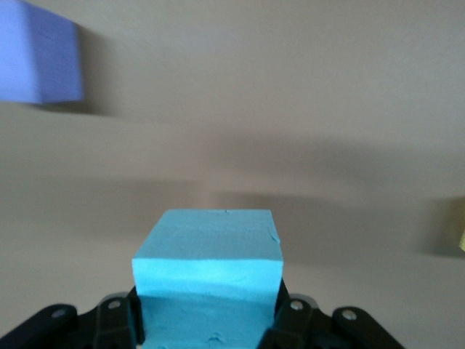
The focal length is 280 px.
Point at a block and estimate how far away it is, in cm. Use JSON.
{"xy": [207, 267], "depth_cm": 11.2}
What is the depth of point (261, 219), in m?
0.15
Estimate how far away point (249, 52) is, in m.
0.23
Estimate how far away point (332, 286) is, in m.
0.30
